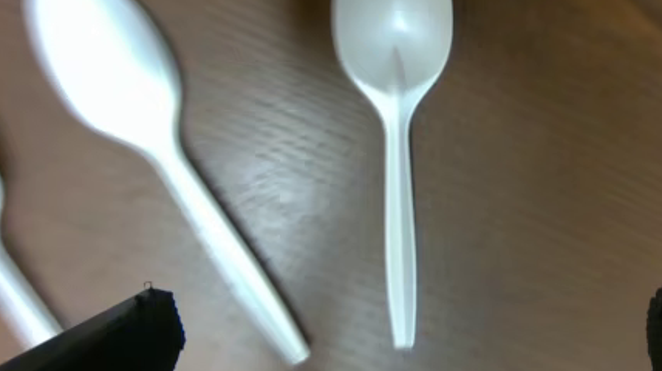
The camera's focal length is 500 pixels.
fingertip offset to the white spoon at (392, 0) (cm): 0.4 to the left, then 4.2 up, then 9.3 forward
